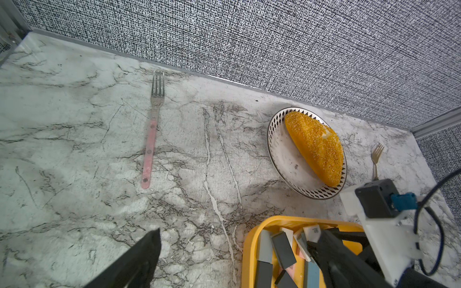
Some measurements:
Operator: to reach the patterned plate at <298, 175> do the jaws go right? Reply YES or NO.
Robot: YES
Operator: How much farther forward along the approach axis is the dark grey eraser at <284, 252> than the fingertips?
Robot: 9.3 centimeters
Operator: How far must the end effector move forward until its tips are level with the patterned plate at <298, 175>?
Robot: 21.9 centimeters
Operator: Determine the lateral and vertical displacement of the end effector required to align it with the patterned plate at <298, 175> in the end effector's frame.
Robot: Right by 13.4 centimeters; down by 11.9 centimeters
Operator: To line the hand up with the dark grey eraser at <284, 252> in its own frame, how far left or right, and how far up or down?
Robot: Right by 7.6 centimeters; down by 16.5 centimeters
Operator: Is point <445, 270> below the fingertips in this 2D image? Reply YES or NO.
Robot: YES
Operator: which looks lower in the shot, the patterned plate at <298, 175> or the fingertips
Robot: The fingertips
